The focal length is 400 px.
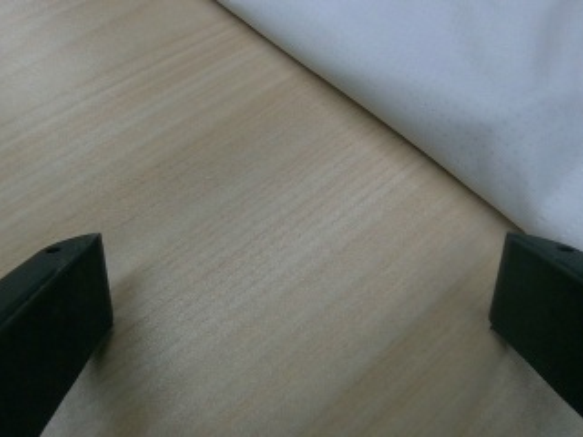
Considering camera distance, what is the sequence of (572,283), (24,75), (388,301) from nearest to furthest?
1. (572,283)
2. (388,301)
3. (24,75)

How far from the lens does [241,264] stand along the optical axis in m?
0.108

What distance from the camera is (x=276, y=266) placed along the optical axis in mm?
108

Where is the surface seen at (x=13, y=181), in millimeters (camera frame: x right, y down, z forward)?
(-83, -11, 113)

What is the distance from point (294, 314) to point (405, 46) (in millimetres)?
105

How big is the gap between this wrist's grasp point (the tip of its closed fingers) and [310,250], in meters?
0.004

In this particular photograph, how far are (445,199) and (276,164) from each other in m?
0.052

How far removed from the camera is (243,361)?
0.097 m

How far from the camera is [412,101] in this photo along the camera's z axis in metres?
0.137

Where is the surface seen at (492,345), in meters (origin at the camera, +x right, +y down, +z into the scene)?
(0.051, 0.032, 0.103)

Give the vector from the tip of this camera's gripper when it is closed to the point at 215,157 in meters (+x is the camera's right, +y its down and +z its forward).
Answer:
(-0.026, -0.027, 0.008)

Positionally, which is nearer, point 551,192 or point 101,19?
point 551,192

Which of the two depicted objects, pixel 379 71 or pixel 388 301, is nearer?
pixel 388 301

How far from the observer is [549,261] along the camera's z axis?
0.076 meters

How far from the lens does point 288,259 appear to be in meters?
0.109

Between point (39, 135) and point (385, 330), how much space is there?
11.9cm

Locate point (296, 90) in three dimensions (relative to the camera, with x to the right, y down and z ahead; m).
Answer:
(0.001, -0.044, 0.136)

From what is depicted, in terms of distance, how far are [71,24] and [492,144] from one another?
0.507 feet

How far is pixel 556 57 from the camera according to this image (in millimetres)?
145

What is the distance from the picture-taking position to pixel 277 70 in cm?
14.0

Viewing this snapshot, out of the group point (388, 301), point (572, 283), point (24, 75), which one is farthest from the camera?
point (24, 75)

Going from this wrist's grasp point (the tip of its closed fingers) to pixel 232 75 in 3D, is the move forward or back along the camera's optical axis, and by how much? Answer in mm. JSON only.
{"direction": "forward", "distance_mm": 23}

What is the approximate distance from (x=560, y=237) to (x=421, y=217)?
39mm

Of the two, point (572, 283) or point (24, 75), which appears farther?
point (24, 75)

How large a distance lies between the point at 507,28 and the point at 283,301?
133mm

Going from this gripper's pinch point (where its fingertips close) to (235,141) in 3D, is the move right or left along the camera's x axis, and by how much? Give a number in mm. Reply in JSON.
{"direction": "left", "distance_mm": 21}

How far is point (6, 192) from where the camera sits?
0.111 meters
